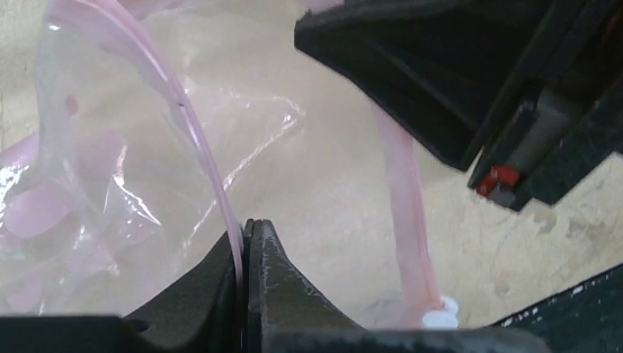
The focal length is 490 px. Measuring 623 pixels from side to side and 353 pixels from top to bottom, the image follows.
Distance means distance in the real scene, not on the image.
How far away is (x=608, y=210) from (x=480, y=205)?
12.4 centimetres

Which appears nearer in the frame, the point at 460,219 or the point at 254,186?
the point at 254,186

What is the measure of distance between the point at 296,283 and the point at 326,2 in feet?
0.37

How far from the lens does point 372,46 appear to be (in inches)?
6.44

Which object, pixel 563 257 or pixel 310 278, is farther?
pixel 563 257

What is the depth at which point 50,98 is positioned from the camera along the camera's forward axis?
289 mm

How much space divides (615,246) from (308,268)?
270 millimetres

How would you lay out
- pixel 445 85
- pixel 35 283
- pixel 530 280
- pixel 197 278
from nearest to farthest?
1. pixel 197 278
2. pixel 445 85
3. pixel 35 283
4. pixel 530 280

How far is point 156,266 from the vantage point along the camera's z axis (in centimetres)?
32.0

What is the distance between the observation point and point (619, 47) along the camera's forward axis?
105mm

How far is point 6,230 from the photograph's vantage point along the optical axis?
287 mm

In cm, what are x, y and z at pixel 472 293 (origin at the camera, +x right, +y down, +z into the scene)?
(12.4, 9.0, 39.1)

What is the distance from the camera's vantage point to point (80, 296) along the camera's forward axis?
0.31m

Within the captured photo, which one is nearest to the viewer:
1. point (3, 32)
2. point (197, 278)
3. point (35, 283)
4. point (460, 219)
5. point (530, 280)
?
point (197, 278)

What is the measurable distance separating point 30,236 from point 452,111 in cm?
26.5

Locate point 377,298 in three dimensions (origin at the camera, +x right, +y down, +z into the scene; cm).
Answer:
(4.8, 8.9, 36.7)

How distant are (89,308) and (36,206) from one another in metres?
0.07

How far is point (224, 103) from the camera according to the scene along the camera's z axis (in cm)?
31.8

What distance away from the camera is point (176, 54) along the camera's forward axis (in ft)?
1.01

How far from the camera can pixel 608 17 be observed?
102 millimetres

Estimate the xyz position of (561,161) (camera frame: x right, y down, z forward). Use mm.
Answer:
(63, -4, 127)

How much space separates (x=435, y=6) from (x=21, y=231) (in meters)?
0.28

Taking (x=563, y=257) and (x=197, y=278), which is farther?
(x=563, y=257)
